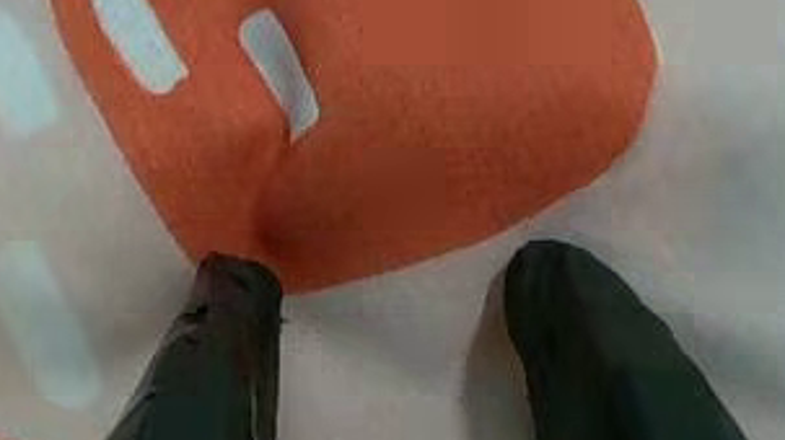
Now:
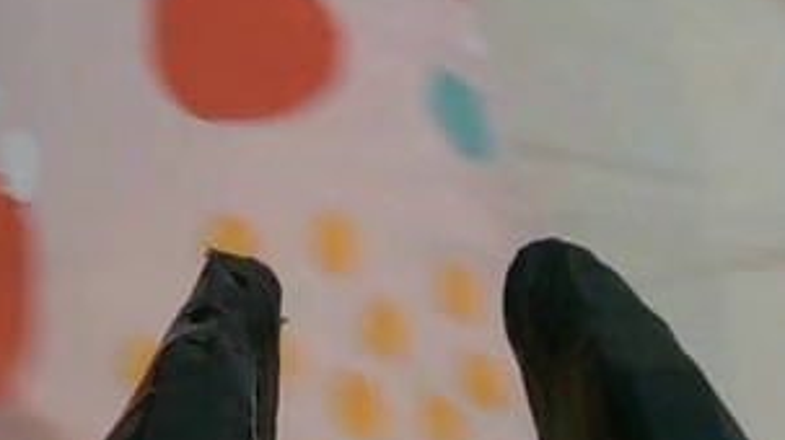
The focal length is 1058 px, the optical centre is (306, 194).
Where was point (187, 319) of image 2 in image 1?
on the gripper
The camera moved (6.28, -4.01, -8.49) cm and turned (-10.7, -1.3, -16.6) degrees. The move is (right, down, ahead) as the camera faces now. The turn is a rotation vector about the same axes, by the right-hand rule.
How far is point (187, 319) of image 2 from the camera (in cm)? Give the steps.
In image 1: it moves with the camera, so can't triangulate
Depth: about 9.4 cm
